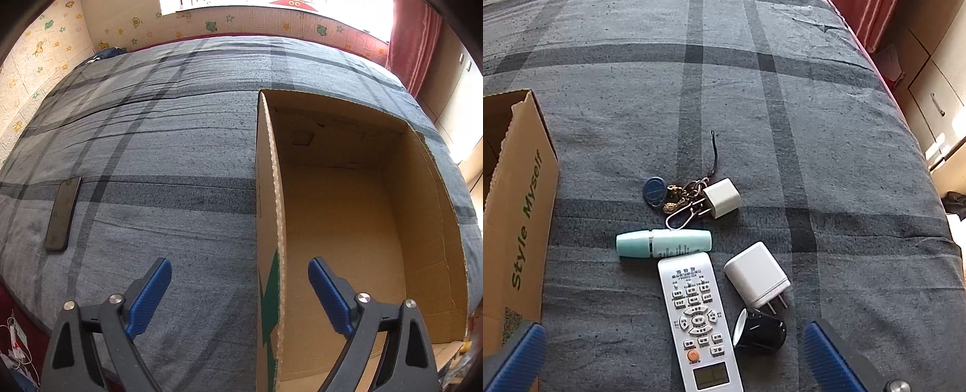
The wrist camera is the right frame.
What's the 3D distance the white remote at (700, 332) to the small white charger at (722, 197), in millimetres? 131mm.
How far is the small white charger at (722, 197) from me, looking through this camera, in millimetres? 306mm.
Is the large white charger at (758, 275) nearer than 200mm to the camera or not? No.
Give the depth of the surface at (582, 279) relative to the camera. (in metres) 0.257m.
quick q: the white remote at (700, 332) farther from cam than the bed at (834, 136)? No.
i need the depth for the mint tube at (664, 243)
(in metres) 0.272m.
